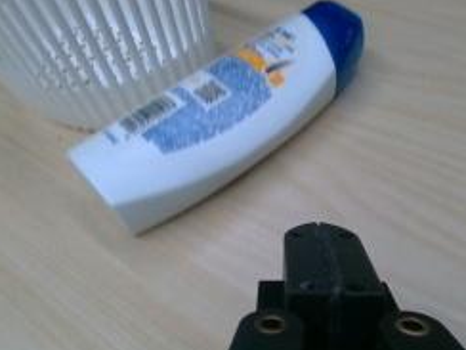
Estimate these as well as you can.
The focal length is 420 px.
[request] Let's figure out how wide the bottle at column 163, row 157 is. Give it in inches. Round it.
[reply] My estimate is 2 in.
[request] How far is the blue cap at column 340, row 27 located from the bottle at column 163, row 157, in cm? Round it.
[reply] Approximately 12 cm.
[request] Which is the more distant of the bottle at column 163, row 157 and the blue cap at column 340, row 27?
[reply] The blue cap, I'd say.
